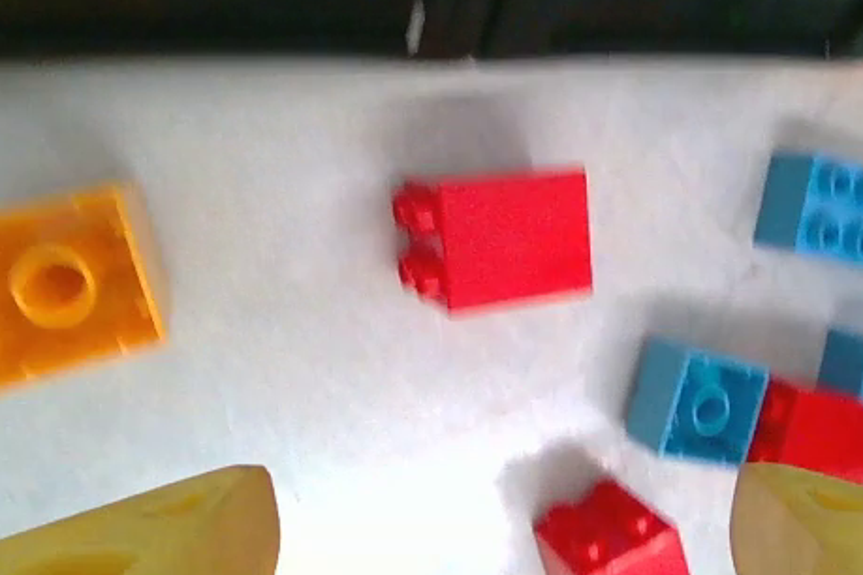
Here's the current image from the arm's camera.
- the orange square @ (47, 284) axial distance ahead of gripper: 5 cm.
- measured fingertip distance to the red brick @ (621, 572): 12 cm.
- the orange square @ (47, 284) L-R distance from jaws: 8 cm left.
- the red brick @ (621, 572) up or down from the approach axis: Down.
